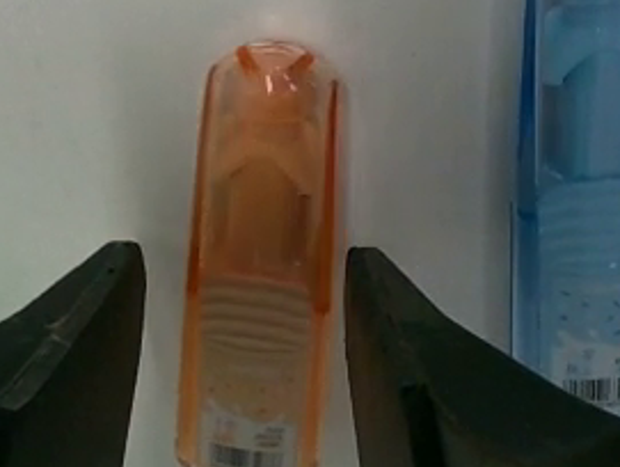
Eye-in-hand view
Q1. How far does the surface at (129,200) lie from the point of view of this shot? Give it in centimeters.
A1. approximately 15.3 cm

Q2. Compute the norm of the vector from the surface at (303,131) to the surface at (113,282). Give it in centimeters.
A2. approximately 3.5 cm

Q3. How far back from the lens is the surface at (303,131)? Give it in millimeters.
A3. approximately 133 mm

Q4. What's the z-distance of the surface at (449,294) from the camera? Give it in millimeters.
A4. approximately 159 mm

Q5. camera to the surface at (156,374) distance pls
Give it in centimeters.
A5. approximately 17.3 cm

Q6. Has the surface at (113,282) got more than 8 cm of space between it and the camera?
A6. yes

